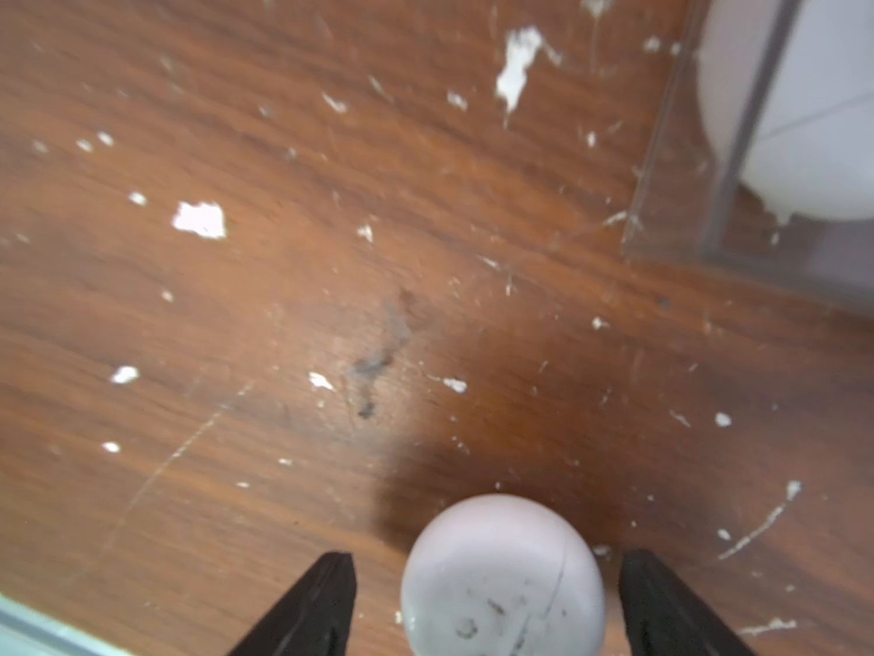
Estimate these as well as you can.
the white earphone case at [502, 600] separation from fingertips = 0.5 in
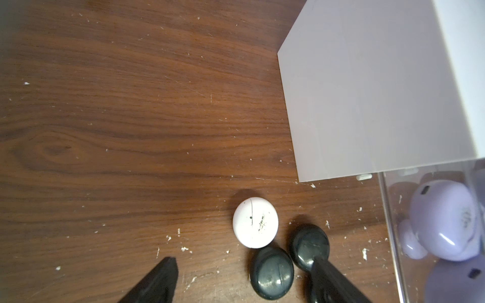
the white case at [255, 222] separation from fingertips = 3.1 in
